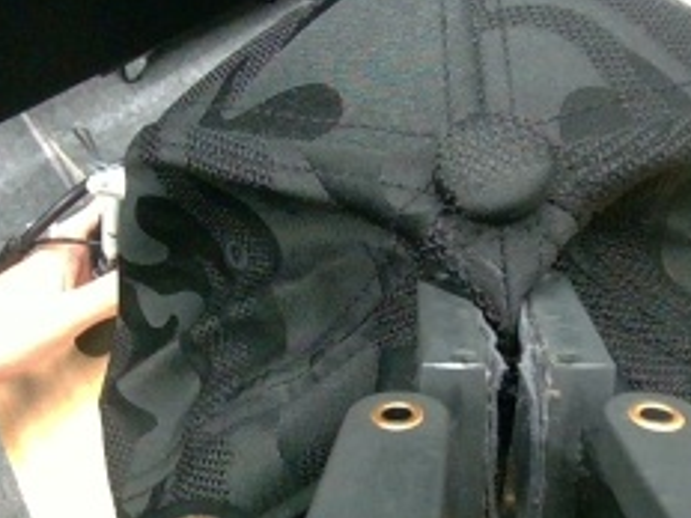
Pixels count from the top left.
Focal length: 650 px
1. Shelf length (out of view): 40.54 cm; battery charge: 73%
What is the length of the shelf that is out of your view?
40.54 cm
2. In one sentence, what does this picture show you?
It shows a close-up of a dark camouflage cap with a round button on top, with the dark jaws of a gripper at its fabric.
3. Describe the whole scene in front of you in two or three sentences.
A dark camouflage-patterned cap with mesh-like texture and a round fabric-covered button on top fills most of the view. Two dark gripper jaws with worn inner edges come in from the bottom, right up against the fabric, with brass-coloured rings on the parts beside them. At the left there is a brightly lit tan area, a white piece with dark cables, and a grey surface behind.
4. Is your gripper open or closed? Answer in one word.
Closed
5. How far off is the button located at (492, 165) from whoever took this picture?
9.8 centimetres
